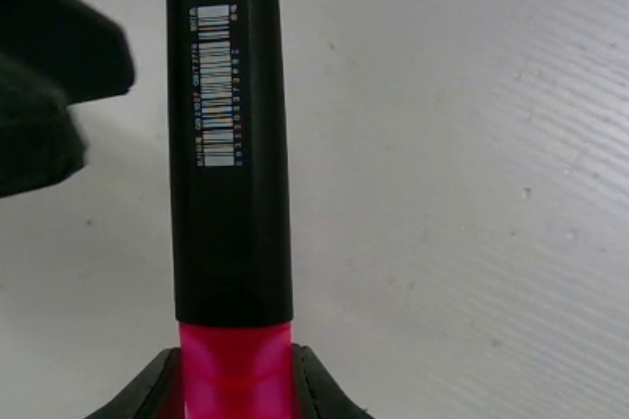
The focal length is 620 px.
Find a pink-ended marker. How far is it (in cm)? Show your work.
Location: (224, 41)
Opposite edges: (173, 217), (289, 213)
Apparent size = √((289 - 173)² + (217 - 213)²) = 116 px
True size ≈ 2.5 cm
Distance from the camera = focal length · true size / apparent size = 620 · 2.5 / 116 = 13.4 cm
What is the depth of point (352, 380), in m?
0.230
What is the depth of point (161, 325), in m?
0.254
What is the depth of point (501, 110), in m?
0.208
